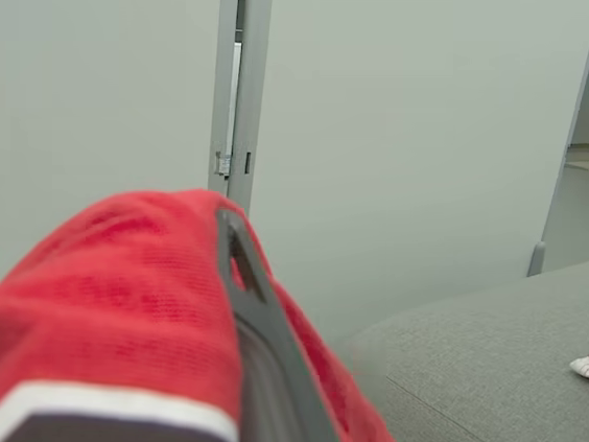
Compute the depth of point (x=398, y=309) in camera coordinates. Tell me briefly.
The depth of point (x=398, y=309) is 1179mm.
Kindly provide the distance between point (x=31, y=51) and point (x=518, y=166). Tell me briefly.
Between point (x=31, y=51) and point (x=518, y=166), the distance is 1120mm.
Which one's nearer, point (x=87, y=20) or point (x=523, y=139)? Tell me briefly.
The nearer to the camera, of point (x=87, y=20) and point (x=523, y=139), is point (x=87, y=20).
